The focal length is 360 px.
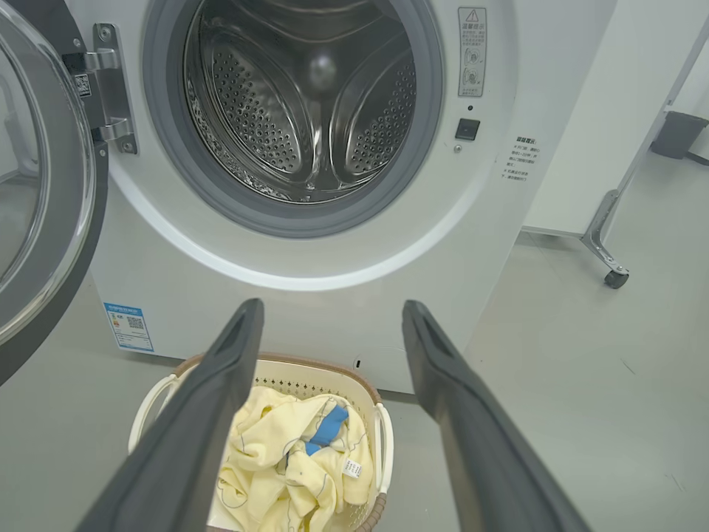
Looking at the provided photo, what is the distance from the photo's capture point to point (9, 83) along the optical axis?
0.267 meters

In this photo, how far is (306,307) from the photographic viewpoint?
53.9 cm

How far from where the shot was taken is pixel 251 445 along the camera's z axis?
1.454 ft

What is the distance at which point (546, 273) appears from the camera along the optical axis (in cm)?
111.8

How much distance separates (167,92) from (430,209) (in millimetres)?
333

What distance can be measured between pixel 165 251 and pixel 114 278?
11.1cm

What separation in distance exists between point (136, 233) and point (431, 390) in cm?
50.4

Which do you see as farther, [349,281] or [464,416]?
[349,281]

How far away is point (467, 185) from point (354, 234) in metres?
0.152

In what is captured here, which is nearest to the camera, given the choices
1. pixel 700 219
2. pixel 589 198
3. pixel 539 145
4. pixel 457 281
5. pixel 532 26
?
pixel 532 26

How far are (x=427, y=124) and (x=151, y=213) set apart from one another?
0.366 m

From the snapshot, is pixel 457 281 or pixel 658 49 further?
pixel 658 49

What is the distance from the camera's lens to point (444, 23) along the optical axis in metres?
0.344

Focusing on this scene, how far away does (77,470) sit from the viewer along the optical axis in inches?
18.91

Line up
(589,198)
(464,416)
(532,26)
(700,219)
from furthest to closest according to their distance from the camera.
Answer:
1. (700,219)
2. (589,198)
3. (532,26)
4. (464,416)

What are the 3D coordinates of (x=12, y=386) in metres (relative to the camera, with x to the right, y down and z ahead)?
(-0.570, 0.202, 0.560)

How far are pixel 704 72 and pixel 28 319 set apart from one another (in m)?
4.103

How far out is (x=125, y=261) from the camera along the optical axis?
0.506 metres

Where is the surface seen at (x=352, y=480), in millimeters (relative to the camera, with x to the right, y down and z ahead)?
(-3, 251, 431)

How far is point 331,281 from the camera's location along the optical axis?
521 mm

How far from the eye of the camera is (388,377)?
24.53 inches

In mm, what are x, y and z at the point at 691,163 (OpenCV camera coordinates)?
(2409, -733, 2653)

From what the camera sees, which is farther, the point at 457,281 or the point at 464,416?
the point at 457,281
